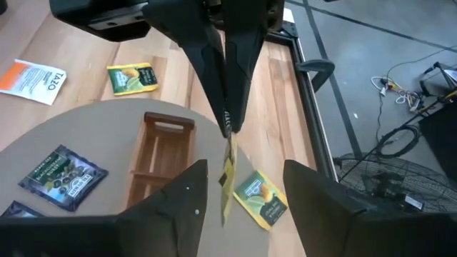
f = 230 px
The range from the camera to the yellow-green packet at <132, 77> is 40.8 centimetres.
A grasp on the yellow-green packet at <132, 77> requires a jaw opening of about 7.5 centimetres.
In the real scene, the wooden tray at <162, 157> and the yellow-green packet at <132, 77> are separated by 16.3 centimetres, point to point.
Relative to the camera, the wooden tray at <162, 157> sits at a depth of 34.8 centimetres.
